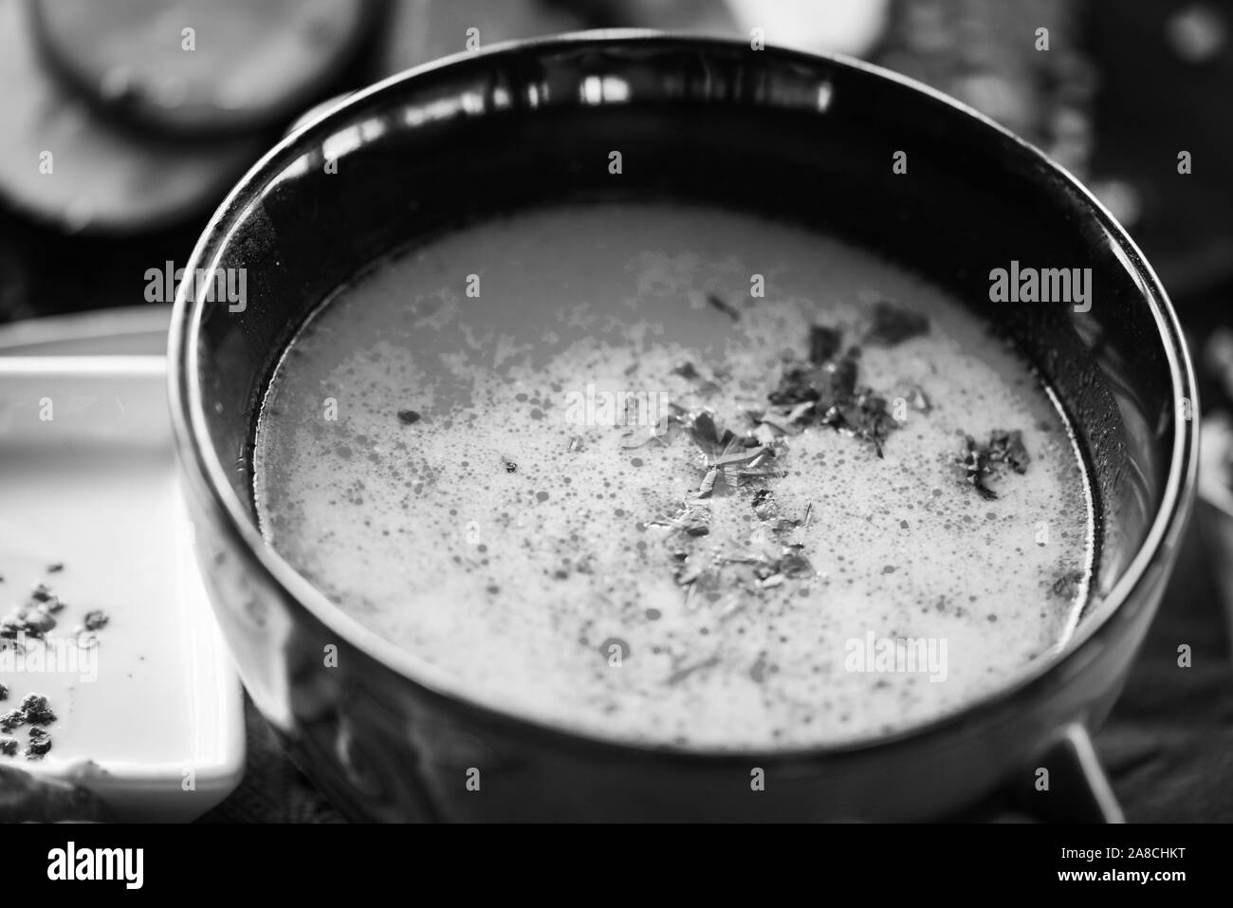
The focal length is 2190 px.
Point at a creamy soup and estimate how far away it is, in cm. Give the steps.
Position in the image: (679, 481)
Endpoints: (266, 414), (1086, 543)
Span in the image = √((1086 - 266)² + (543 - 414)²) = 830 px
Physical span ≈ 10.8 cm
Distance from the camera = focal length × physical span / span in the image = 2190 × 10.8 / 830 = 28.5 cm
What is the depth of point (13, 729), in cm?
28.0
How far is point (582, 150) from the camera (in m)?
0.328
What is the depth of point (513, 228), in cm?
33.1
